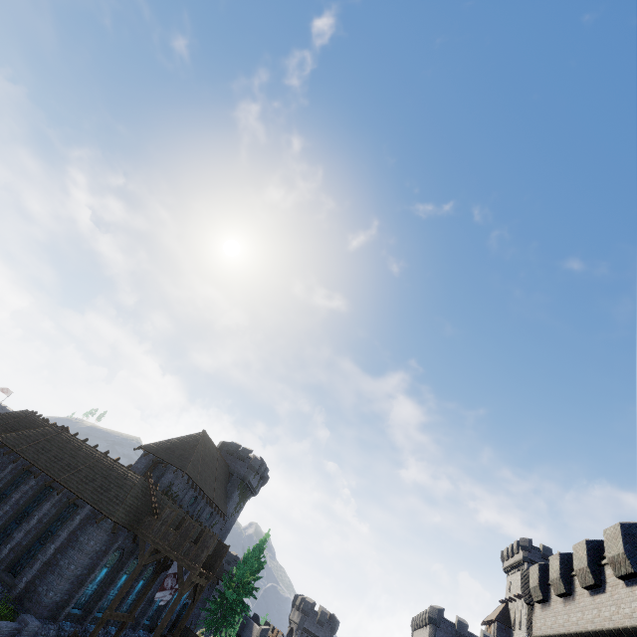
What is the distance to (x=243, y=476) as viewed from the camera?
47406 millimetres

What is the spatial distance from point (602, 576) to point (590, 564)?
52cm

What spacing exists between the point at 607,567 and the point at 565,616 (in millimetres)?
4690

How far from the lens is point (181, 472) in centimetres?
3431

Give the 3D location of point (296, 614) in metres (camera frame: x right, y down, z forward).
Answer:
(-3.75, 49.59, 53.34)

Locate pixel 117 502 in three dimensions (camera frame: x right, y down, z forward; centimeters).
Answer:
(-1523, 1395, 2419)

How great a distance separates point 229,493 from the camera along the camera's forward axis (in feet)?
152

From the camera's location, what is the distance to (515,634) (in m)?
47.4

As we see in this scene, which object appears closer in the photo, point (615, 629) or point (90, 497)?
point (615, 629)

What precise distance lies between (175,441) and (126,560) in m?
13.7

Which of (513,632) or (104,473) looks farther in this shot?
(513,632)

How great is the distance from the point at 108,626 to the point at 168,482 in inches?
433

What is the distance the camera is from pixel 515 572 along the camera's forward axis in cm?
5278

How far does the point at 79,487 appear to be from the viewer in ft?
81.6

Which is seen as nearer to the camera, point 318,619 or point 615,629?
point 615,629

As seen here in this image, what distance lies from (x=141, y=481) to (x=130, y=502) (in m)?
2.03

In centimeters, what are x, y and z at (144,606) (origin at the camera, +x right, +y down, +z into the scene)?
(-1592, 2642, 2920)

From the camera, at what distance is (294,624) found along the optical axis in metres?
52.2

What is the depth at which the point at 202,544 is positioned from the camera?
76.3ft

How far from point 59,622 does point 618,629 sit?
3119 centimetres

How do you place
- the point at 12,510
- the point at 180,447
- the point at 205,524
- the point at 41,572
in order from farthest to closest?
the point at 205,524
the point at 180,447
the point at 12,510
the point at 41,572

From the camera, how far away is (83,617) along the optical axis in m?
22.9

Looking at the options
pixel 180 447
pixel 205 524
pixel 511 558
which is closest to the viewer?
pixel 180 447
